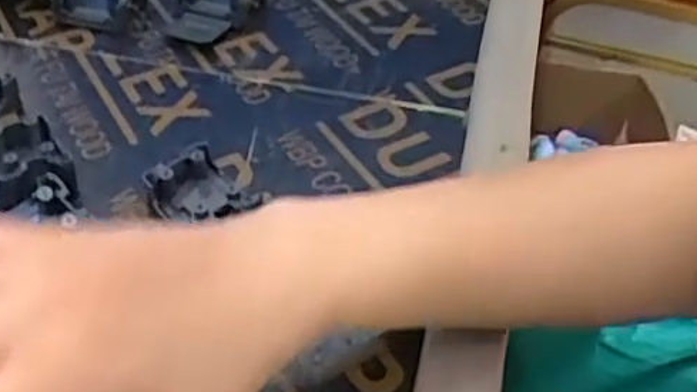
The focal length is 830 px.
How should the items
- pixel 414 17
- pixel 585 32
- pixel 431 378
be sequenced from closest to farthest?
pixel 431 378, pixel 414 17, pixel 585 32

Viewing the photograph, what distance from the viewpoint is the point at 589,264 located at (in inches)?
13.58

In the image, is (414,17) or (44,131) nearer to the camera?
(44,131)

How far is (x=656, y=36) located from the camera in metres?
1.276

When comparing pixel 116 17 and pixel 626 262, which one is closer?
pixel 626 262

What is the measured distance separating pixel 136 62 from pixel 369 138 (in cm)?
16.2

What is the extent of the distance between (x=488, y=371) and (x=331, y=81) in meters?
0.224

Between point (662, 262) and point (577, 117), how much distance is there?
3.163ft

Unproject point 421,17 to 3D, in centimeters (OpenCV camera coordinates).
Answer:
(4.7, -11.8, 54.8)

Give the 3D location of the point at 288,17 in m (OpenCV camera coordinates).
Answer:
(-0.040, -0.119, 0.551)

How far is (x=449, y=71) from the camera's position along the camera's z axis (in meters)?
0.503

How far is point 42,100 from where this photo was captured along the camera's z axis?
478 millimetres

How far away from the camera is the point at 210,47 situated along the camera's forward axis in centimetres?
51.8

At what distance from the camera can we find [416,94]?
0.488 meters

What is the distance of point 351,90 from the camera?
494 mm

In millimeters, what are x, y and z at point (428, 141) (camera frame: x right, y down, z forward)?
(44, -30, 462)

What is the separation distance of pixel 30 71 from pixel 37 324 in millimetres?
303

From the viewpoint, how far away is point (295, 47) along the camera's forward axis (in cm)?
52.2

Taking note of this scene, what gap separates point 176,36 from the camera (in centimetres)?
52.3

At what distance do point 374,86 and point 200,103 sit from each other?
104mm

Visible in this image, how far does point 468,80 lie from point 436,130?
47mm

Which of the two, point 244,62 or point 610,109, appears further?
point 610,109

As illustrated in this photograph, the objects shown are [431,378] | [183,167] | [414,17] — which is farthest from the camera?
[414,17]
